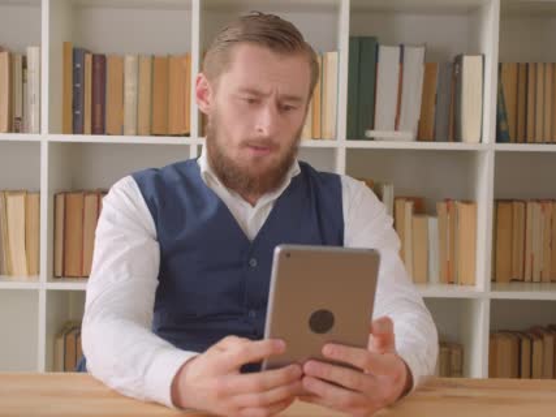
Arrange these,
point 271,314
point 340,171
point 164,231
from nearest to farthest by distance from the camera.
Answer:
point 271,314, point 164,231, point 340,171

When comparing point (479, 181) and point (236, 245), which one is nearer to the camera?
point (236, 245)

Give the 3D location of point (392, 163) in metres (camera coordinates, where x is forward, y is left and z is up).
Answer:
(3.01, -0.40, 0.16)

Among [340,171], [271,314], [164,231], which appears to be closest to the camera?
[271,314]

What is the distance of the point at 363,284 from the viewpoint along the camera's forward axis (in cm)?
104

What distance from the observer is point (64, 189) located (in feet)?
9.35

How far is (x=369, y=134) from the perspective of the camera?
2.72 metres

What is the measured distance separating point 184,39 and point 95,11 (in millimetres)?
315

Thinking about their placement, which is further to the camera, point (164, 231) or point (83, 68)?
point (83, 68)

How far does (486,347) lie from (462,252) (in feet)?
1.01

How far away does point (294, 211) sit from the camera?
1799mm

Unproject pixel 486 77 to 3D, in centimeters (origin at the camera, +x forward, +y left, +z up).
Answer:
(268, -64, 41)

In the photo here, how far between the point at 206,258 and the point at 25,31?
1.56 meters

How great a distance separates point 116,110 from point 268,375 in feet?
6.12

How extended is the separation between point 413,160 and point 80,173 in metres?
1.16

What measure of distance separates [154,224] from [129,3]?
133 centimetres

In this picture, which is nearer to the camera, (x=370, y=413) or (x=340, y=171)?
(x=370, y=413)

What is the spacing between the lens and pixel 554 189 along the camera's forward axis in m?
3.03

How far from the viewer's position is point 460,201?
2.88 meters

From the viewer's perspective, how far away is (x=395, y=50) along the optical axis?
2.74 meters

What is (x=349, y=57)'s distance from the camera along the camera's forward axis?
2703 millimetres

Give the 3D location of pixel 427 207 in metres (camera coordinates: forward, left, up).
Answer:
(3.02, -0.52, 0.00)

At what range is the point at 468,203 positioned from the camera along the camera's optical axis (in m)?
2.78
